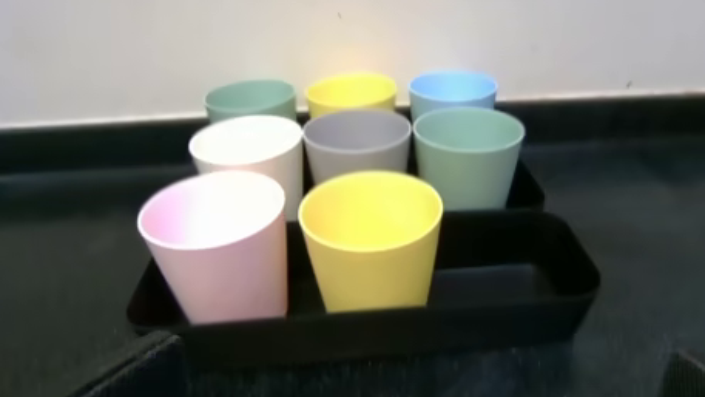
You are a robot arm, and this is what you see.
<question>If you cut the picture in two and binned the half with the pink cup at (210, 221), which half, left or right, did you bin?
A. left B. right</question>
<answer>A.</answer>
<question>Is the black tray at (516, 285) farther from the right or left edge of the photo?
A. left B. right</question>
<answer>A.</answer>
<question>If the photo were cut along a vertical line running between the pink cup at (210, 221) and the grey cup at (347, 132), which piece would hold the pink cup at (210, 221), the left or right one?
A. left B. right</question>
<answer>A.</answer>
